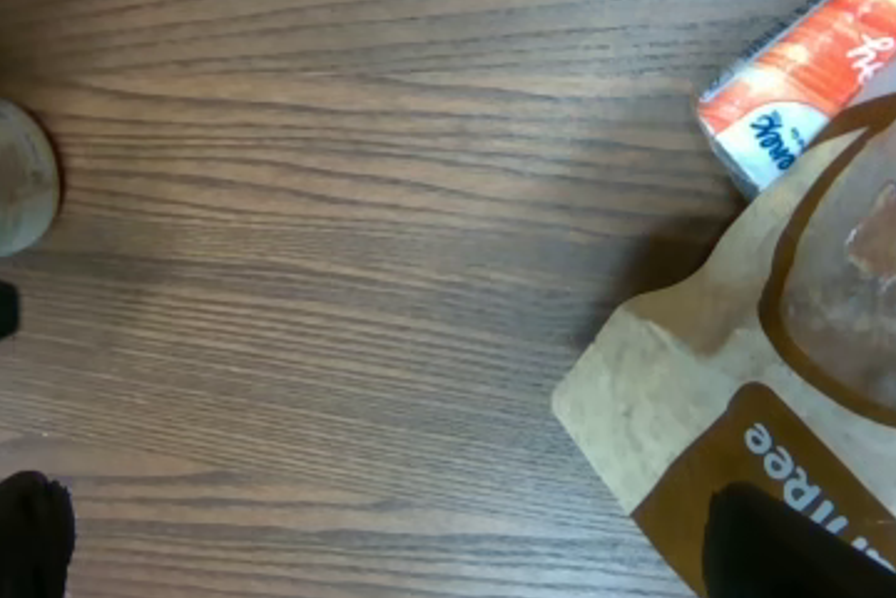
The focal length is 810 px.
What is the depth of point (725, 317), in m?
0.219
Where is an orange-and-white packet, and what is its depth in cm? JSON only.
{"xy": [785, 90], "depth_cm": 22.1}
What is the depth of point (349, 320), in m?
0.306
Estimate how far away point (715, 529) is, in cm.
9.2
